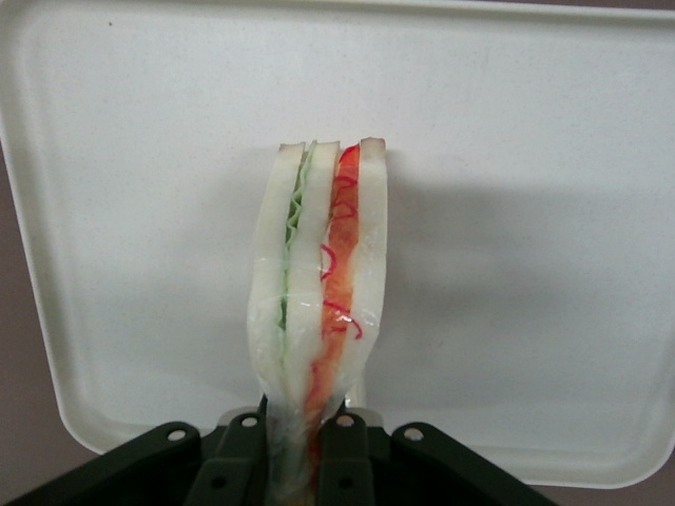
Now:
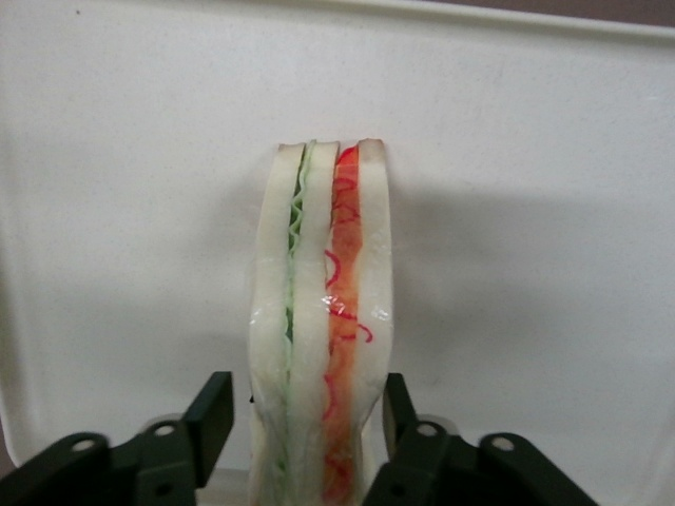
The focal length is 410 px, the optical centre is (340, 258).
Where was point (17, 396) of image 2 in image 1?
[66, 370]
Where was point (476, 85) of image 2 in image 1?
[465, 70]
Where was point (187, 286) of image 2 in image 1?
[212, 264]
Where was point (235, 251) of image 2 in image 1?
[254, 230]
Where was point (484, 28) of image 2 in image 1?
[470, 18]
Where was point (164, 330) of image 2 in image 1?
[193, 305]
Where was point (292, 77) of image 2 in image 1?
[299, 71]
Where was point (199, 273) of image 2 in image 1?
[223, 252]
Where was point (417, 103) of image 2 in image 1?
[412, 89]
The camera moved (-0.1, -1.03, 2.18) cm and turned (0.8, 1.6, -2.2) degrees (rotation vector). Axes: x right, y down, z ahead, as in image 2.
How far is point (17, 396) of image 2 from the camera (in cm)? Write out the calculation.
Same point in image 1: (66, 370)
Lens distortion: small
Corrected for the turn = (66, 370) rotated by (-0.8, -1.6, 2.2) degrees = (44, 367)
Parallax in y = 367 - 396 = -29 px
Pixels from centre = 367 - 258 = 109 px
Depth = (focal length · move down - pixels from centre · move ahead) / parallax = (410 · (-1.03) - 109 · 2.18) / (-29) = (-422.3 - 237.62) / (-29) = -659.92 / (-29) = 22.8 cm
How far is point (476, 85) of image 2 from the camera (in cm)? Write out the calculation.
Same point in image 1: (465, 70)
Lens distortion: small
Corrected for the turn = (465, 70) rotated by (-0.8, -1.6, 2.2) degrees = (459, 83)
Parallax in x = 459 - 476 = -17 px
Pixels from centre = 459 - 340 = 119 px
Depth = (focal length · move right - pixels from centre · move ahead) / parallax = (410 · (-0.1) - 119 · 2.18) / (-17) = (-41 - 259.42) / (-17) = -300.42 / (-17) = 17.7 cm
